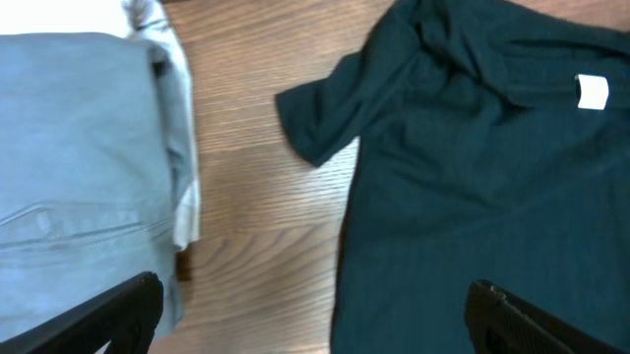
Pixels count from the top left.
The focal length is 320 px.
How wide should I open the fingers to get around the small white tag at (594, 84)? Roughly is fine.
3 cm
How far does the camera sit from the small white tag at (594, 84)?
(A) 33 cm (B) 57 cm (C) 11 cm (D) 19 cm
A
